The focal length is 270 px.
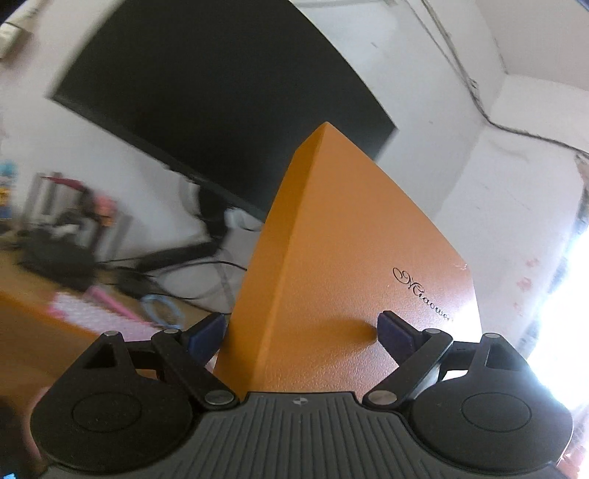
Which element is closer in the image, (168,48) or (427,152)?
(168,48)

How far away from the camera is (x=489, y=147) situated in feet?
3.654

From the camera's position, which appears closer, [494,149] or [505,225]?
[505,225]

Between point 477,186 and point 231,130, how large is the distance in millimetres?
1200

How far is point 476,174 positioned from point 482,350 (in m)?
1.383

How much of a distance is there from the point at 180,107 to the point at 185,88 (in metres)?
0.030

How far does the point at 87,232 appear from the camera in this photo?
1.705 feet

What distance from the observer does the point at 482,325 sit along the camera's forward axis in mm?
870

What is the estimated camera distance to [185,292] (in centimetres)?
73.2

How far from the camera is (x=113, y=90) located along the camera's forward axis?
0.875 feet

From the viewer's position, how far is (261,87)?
1.253 ft

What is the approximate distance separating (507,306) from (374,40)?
1063 mm

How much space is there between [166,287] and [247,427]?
742mm

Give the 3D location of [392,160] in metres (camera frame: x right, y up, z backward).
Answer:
(0.333, 0.335, -0.939)

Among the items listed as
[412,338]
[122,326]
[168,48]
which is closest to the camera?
[412,338]

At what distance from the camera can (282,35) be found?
1.147ft

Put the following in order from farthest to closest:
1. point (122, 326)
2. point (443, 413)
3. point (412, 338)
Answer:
point (122, 326), point (412, 338), point (443, 413)

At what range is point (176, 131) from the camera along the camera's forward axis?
34.8 cm

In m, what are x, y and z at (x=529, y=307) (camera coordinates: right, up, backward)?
(0.850, -0.207, -0.753)

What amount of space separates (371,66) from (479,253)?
847 mm

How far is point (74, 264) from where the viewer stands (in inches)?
17.79

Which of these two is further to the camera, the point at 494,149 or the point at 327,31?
the point at 494,149

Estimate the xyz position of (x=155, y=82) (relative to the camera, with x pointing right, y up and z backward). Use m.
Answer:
(-0.209, 0.241, -0.296)
